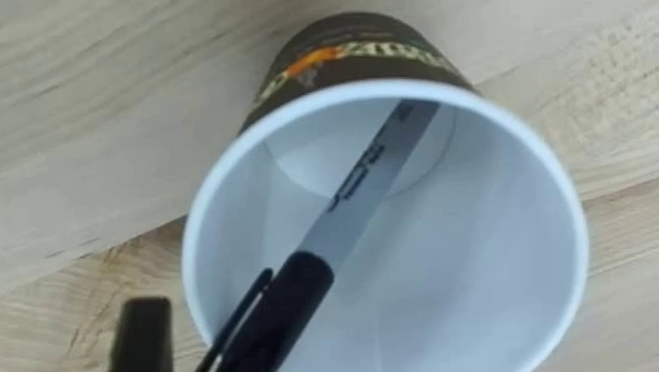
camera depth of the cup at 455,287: 9.9 in
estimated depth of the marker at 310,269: 8.7 in
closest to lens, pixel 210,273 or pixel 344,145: Pixel 210,273
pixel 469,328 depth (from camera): 9.3 in
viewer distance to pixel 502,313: 9.0 in
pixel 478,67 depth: 11.7 in
